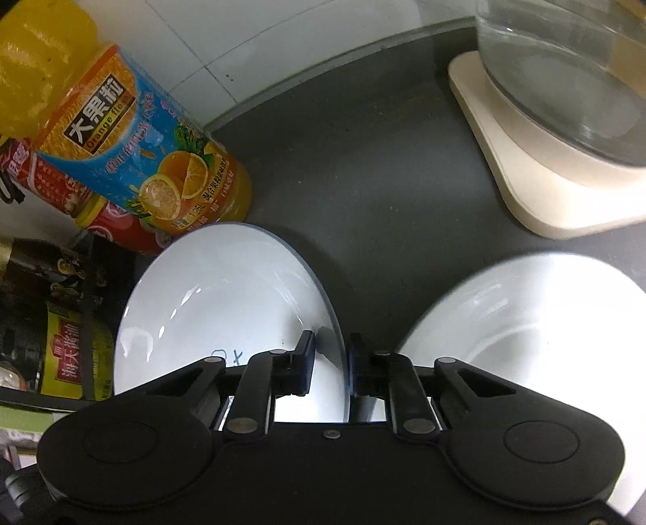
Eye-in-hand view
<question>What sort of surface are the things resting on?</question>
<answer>A dark grey countertop</answer>
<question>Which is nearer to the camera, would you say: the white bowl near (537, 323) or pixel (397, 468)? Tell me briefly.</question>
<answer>Should be pixel (397, 468).</answer>
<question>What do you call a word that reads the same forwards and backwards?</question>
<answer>A palindrome</answer>
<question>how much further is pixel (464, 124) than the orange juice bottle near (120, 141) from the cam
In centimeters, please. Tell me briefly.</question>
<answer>It's 6.6 centimetres farther away.</answer>
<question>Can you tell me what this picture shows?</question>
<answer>A black gripper is held over a kitchen counter with white bowls, a bottle of orange drink, other bottles and a clear container on a cream base.</answer>
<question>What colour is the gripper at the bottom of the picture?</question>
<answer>Black</answer>
